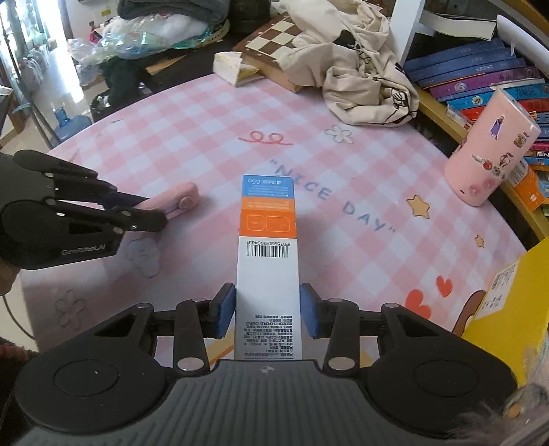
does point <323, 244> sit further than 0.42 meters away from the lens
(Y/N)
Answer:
N
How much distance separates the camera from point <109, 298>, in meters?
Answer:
The depth is 0.186 meters.
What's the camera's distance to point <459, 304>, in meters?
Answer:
About 0.216 meters from the camera.
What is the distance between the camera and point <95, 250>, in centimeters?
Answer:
12.9 centimeters or so.
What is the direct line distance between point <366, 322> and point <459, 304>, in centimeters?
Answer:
I'd say 22.5 centimeters.
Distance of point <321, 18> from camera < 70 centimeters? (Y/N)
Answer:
Y
